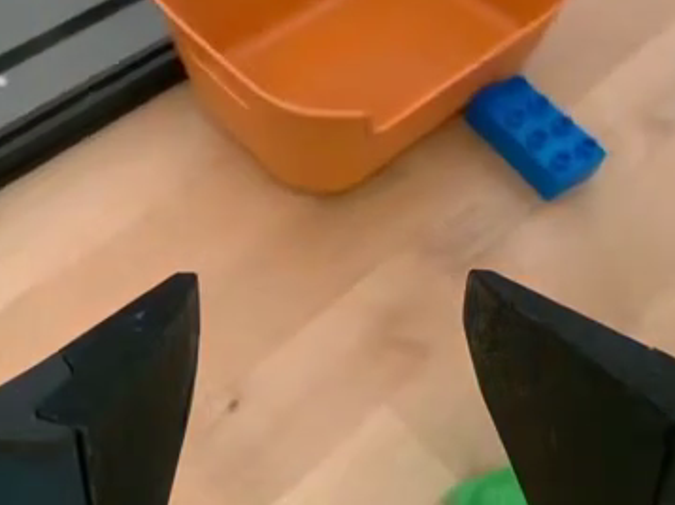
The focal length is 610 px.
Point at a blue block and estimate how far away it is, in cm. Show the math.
Pixel: (536, 136)
Opposite edges: (486, 87), (581, 181)
Span in the image = √((581 − 486)² + (181 − 87)²) = 134 px
True span ≈ 6.7 cm
Depth = focal length × true span / span in the image = 610 × 6.7 / 134 = 30.5 cm
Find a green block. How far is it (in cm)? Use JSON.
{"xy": [485, 502], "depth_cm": 20.5}
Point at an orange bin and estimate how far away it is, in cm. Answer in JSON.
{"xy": [359, 0], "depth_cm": 38.7}
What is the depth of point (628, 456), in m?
0.063
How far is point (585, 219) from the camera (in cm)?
29.5
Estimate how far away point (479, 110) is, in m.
0.317
